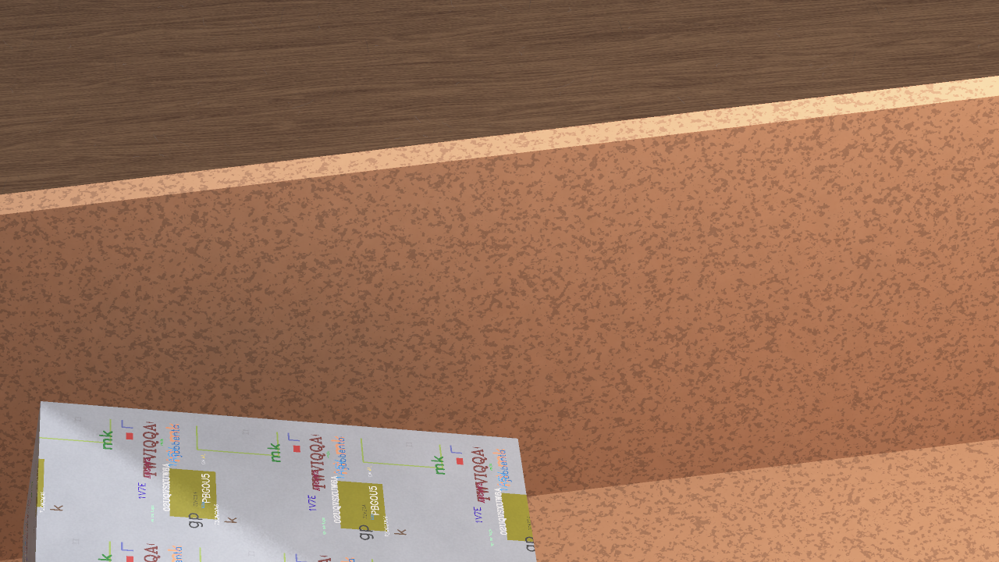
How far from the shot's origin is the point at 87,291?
993 millimetres

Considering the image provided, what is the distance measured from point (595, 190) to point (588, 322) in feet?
0.203

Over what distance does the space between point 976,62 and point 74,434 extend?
2.015 m

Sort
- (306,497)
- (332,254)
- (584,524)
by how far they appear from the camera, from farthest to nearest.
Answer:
(584,524) > (332,254) > (306,497)

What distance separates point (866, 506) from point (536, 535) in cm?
12.7

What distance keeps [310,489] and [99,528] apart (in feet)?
0.244

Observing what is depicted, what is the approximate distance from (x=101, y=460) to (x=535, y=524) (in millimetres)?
211

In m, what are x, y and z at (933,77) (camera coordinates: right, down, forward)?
(0.440, -0.206, 2.805)

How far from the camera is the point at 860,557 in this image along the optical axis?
40.90 inches

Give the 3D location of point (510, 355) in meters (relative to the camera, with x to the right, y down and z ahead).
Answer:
(0.004, 0.028, 1.031)

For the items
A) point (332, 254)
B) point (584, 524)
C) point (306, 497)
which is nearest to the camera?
point (306, 497)

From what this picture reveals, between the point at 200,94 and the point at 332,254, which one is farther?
the point at 200,94

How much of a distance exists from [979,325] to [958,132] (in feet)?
0.305

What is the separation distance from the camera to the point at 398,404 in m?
1.041

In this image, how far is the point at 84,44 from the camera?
2.971 m

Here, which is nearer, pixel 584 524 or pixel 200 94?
pixel 584 524

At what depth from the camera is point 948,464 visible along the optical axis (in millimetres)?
1073

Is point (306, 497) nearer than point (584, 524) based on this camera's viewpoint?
Yes

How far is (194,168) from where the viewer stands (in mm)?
2786

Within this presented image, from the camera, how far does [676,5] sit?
2.941 m

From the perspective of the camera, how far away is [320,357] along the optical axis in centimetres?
102.3

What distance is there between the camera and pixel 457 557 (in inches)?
36.16

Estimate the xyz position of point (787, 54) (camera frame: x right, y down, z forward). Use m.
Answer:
(0.297, -0.234, 2.856)
